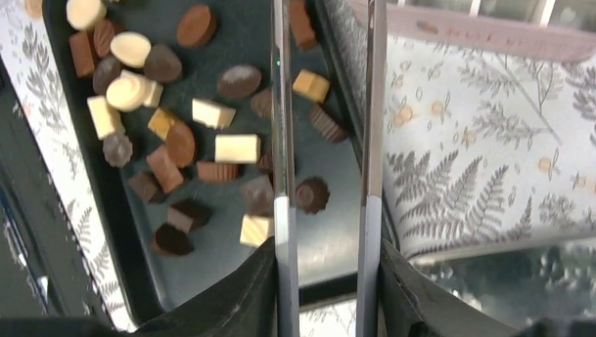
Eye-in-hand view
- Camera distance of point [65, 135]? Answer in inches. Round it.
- ~17 inches
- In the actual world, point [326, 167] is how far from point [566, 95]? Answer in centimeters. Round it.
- ~19 centimeters
